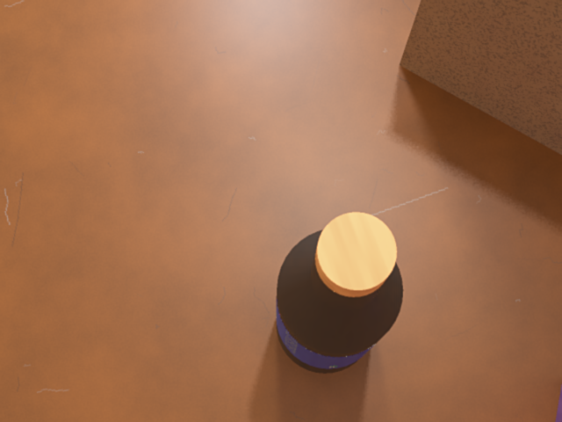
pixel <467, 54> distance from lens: 55.5 cm.
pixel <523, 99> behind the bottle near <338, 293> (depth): 20.0 cm.
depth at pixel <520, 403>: 56.9 cm.
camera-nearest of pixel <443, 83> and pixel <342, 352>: Pixel <342, 352>.
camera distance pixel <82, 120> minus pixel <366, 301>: 21.8 cm.
